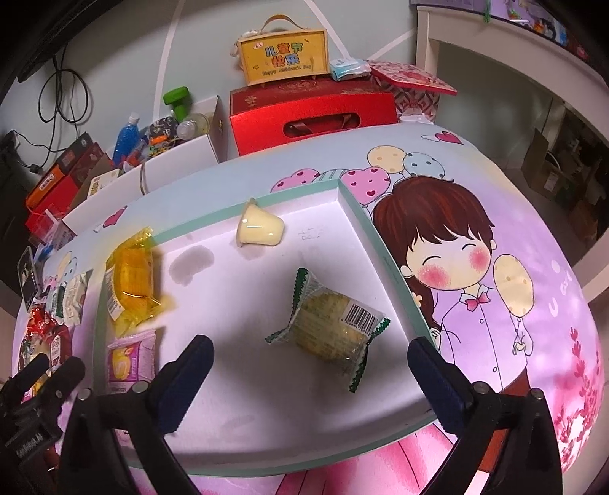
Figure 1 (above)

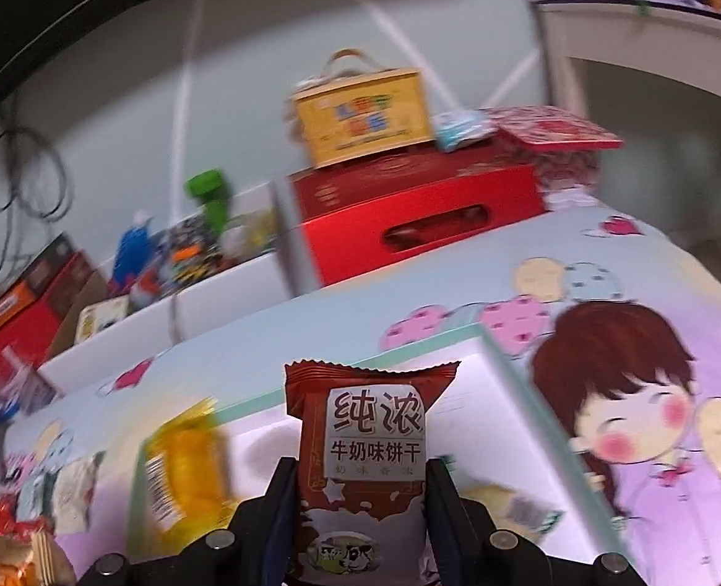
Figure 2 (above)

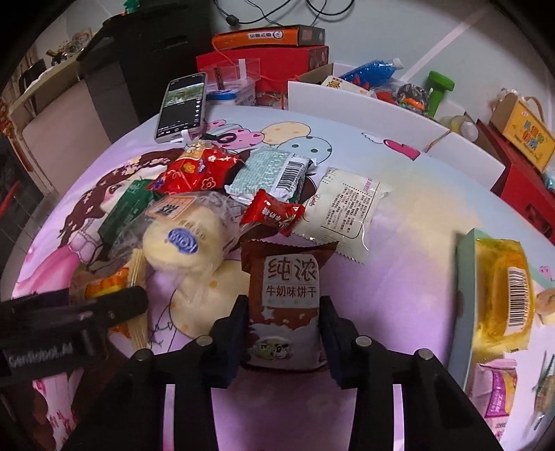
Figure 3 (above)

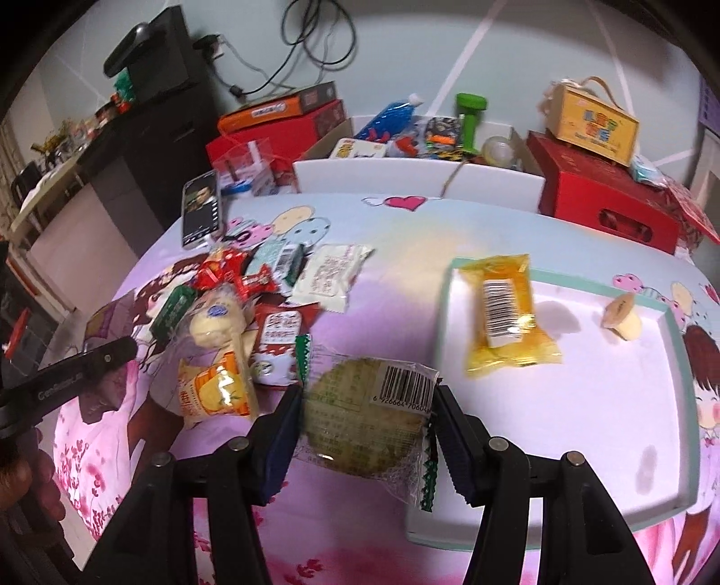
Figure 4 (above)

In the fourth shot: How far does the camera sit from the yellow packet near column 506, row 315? 18.1 cm
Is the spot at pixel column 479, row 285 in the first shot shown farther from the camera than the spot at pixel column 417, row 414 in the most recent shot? yes
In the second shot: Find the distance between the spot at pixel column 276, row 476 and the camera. 10.0 cm
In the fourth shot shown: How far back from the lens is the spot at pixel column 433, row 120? 48.6 cm
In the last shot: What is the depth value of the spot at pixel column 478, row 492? 6.0 cm
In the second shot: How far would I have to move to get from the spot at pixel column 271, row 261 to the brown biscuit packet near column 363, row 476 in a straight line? 36.5 cm
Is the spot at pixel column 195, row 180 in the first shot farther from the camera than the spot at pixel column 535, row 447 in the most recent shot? yes
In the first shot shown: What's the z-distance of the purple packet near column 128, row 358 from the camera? 14.2 cm
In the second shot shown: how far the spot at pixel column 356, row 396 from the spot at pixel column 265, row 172 65.1 cm
